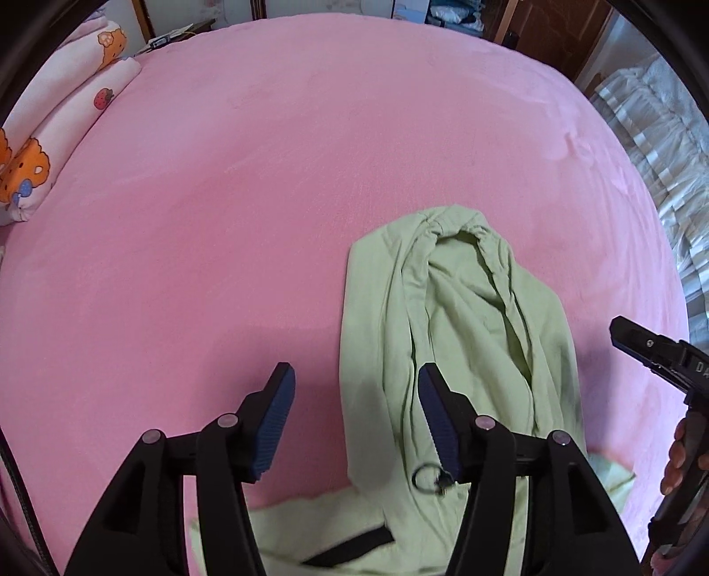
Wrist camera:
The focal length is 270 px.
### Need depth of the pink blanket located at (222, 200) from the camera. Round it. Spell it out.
twenty-eight centimetres

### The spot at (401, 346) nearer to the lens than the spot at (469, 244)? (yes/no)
yes

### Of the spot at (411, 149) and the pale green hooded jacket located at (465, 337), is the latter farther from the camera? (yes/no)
no

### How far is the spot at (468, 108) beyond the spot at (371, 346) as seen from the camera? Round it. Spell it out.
fifteen centimetres

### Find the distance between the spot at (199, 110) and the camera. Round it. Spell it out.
thirty-five centimetres

